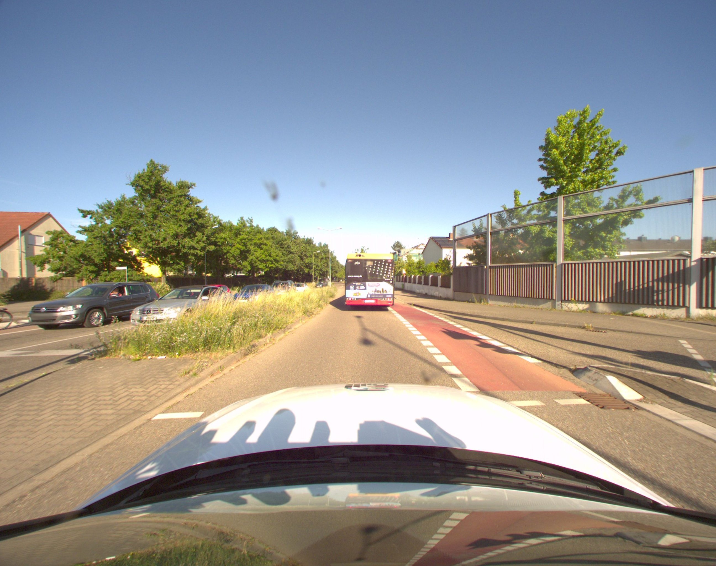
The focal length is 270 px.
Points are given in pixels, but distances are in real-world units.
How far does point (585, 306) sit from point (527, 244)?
3.95 meters

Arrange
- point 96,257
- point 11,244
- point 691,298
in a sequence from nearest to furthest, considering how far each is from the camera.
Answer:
point 691,298, point 96,257, point 11,244

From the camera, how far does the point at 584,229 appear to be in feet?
47.5

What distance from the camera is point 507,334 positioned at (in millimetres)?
8031

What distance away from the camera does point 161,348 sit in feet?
16.7

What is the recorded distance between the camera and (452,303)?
1754 centimetres

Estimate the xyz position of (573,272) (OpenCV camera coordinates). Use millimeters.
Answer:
(9614, -399, 12234)

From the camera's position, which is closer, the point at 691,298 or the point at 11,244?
the point at 691,298

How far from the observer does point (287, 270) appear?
63.3 meters

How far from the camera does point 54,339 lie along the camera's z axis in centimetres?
795

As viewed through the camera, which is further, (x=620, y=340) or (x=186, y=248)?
(x=186, y=248)

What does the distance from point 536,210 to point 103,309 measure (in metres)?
19.8

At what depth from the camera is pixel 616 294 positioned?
11136 millimetres

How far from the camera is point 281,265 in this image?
188 feet

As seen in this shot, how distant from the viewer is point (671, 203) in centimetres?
999

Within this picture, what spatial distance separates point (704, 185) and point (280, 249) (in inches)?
2400

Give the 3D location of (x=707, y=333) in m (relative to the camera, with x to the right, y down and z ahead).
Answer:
(9.92, 1.49, 7.72)

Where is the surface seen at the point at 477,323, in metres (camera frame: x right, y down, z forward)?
(4.42, 1.59, 10.35)

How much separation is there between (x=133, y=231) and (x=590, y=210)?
35.0 meters

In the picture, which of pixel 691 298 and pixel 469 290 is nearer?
pixel 691 298

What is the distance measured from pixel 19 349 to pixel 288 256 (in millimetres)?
59287

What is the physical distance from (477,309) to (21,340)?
1727cm

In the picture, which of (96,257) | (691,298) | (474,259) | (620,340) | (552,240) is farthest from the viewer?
(96,257)
